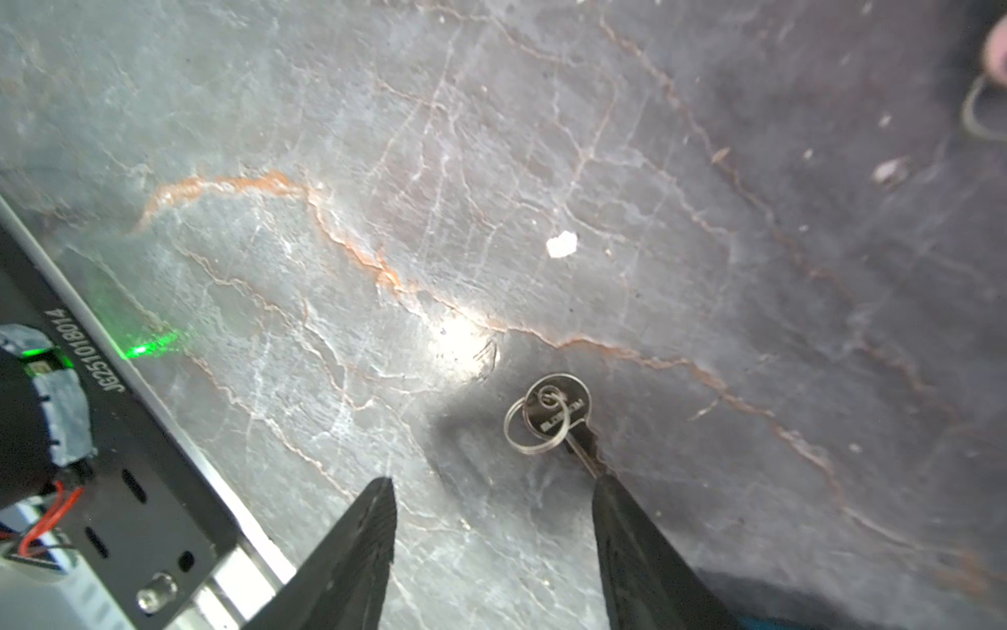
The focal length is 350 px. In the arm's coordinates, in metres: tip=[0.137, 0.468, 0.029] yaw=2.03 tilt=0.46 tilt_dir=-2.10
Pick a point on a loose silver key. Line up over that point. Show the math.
Loose silver key: at (557, 416)
Spot straight below the gripper: (503, 471)
Error right in the image ≈ 0.016 m
Error up in the image ≈ 0.018 m
Image right, in the arm's axes = (cos(yaw), sin(yaw)) = (cos(2.03), sin(2.03)) = (-0.443, 0.896)
Image up, in the arm's axes = (-sin(yaw), cos(yaw)) = (-0.896, -0.443)
Move = error right × image right + error up × image up = 0.016 × (-0.443, 0.896) + 0.018 × (-0.896, -0.443) = (-0.023, 0.006) m
Target = tip + move = (0.137, 0.468) + (-0.023, 0.006) = (0.114, 0.474) m
Distance to move = √((-0.023)² + 0.006²) = 0.024 m
Lined up already (within 0.02 m)? 0.024 ≥ 0.02, so no
